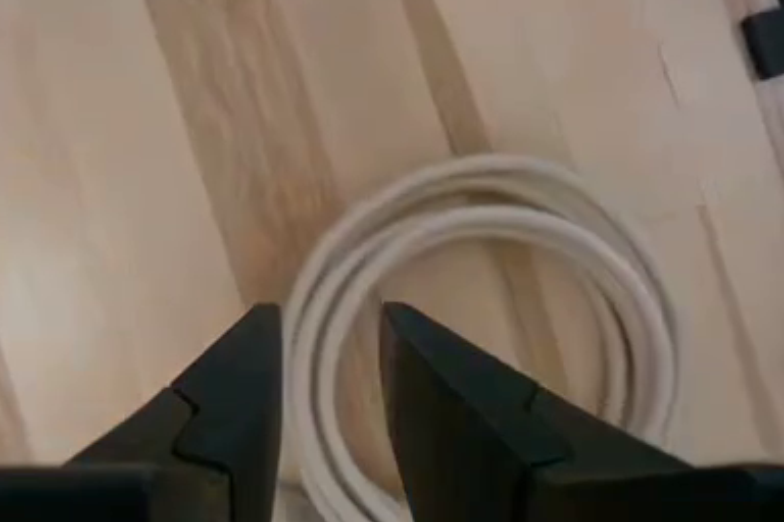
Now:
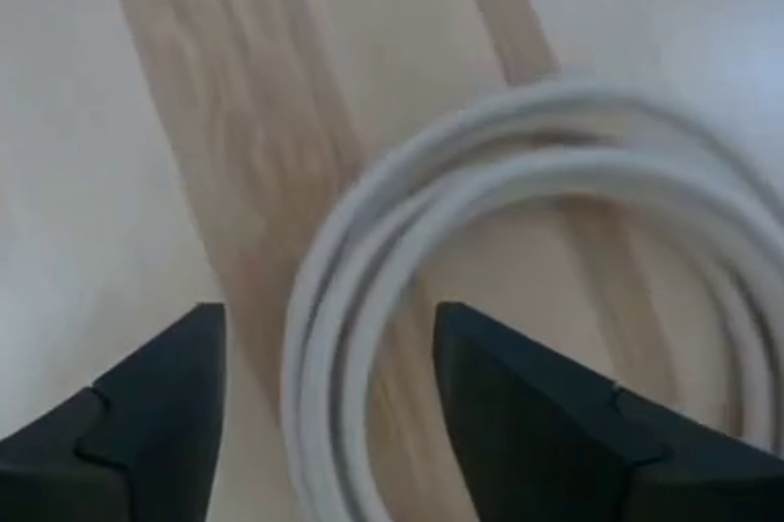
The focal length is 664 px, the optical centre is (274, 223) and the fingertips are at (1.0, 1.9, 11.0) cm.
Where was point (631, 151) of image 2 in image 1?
[541, 211]
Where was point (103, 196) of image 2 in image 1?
[160, 226]
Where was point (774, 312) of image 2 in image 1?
[633, 330]
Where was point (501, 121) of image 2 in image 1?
[446, 182]
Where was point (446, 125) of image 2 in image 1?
[401, 188]
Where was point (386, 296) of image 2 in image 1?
[354, 305]
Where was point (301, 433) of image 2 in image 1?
[294, 397]
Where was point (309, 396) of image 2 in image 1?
[298, 375]
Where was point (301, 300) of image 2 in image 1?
[295, 303]
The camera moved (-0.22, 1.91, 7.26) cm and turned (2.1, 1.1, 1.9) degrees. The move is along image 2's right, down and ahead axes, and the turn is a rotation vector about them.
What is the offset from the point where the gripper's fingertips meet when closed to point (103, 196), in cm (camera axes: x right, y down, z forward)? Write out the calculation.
Same point in image 1: (160, 226)
Lens distortion: small
Without the rotation = (160, 226) rotated by (-2.1, -1.1, -1.9) degrees = (147, 254)
Disparity in y = 254 - 196 = 58 px
Pixels from centre = 254 - 223 = 31 px
Depth = (focal length * move down - pixels from centre * move ahead) / disparity = (664 * 1.91 - 31 * 7.26) / 58 = (1268.24 - 225.06) / 58 = 1043.18 / 58 = 18.0 cm
Right of the camera = (x - centre x) * depth / focal length = (103 - 274) * 18.0 / 664 = -4.6 cm
Down from the camera = (y - centre y) * depth / focal length = (196 - 223) * 18.0 / 664 = -0.7 cm
From the fingertips = (right, down, depth) - fingertips = (-4.6, -0.7, 18.0) - (1.0, 1.9, 11.0) = (-5.6, -2.6, 7.0) cm
Would closing now pinch that exact spot? no
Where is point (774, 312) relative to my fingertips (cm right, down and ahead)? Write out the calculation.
Same point in image 1: (633, 330)
Lens distortion: small
Without the rotation = (633, 330) rotated by (-2.1, -1.1, -1.9) degrees = (623, 342)
Disparity in x = 623 - 774 = -151 px
Pixels from centre = 623 - 274 = 349 px
Depth = (focal length * move right - pixels from centre * move ahead) / disparity = (664 * (-0.22) - 349 * 7.26) / (-151) = (-146.08 - 2533.74) / (-151) = -2679.82 / (-151) = 17.7 cm
Right of the camera: about 13.6 cm
Down from the camera: about 2.4 cm
From the fingertips = (right, down, depth) - fingertips = (13.6, 2.4, 17.7) - (1.0, 1.9, 11.0) = (12.6, 0.5, 6.7) cm
Would closing now pinch that exact spot? no
